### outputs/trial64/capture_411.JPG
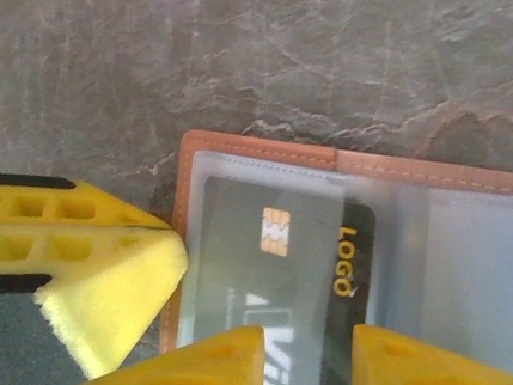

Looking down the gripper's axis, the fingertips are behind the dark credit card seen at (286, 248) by 2.7 cm.
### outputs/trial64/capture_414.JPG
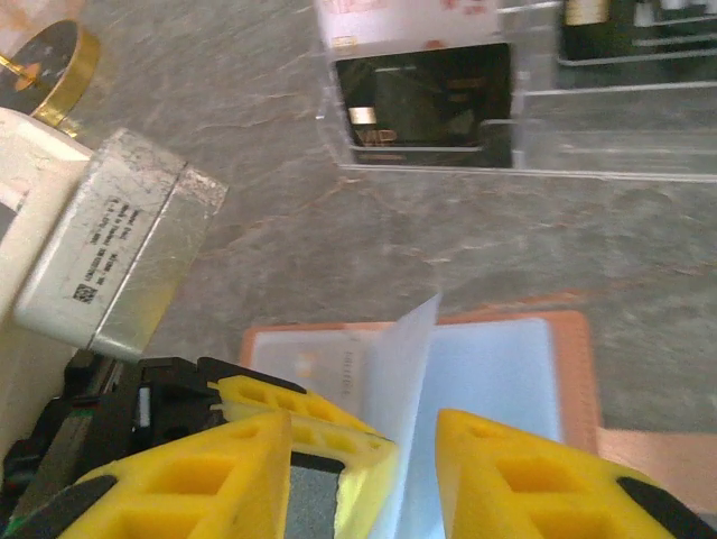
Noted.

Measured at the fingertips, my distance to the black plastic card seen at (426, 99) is 15.5 cm.
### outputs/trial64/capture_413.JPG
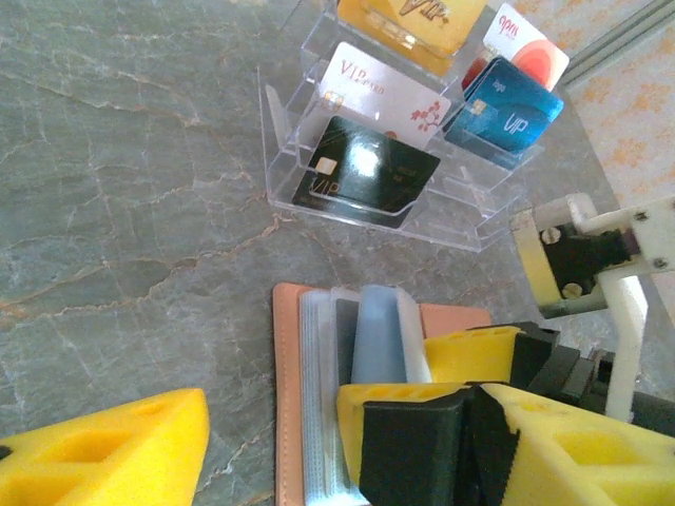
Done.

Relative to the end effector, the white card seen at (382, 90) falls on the right.
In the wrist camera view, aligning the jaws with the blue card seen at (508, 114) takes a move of 11.6 cm right and 3.5 cm up.
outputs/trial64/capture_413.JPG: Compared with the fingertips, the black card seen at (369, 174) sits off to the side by 1.8 cm right.
